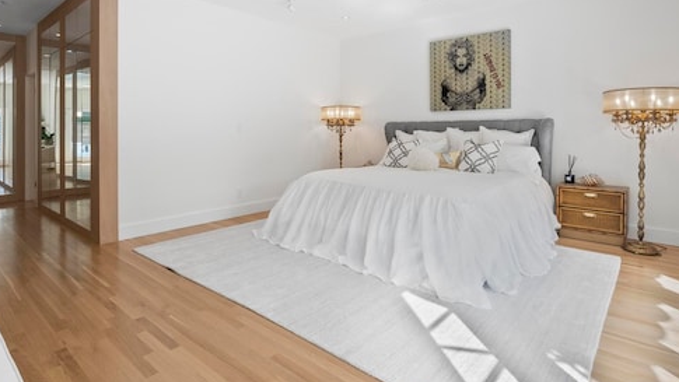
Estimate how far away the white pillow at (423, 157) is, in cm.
402.0
